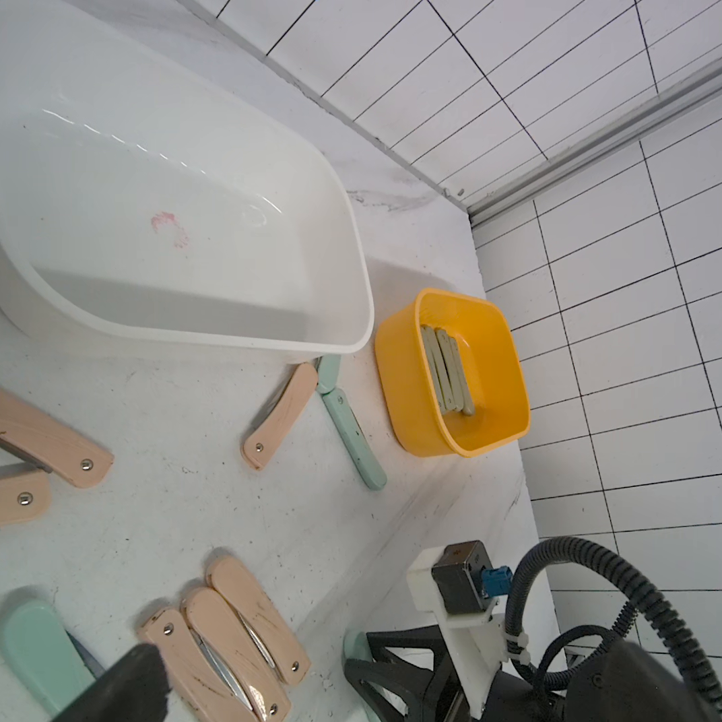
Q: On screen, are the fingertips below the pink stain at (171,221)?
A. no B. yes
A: B. yes
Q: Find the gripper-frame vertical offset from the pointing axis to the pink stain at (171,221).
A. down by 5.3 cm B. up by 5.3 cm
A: B. up by 5.3 cm
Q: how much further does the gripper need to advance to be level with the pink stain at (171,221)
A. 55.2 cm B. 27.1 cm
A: B. 27.1 cm
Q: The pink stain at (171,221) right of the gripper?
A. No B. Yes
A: A. No
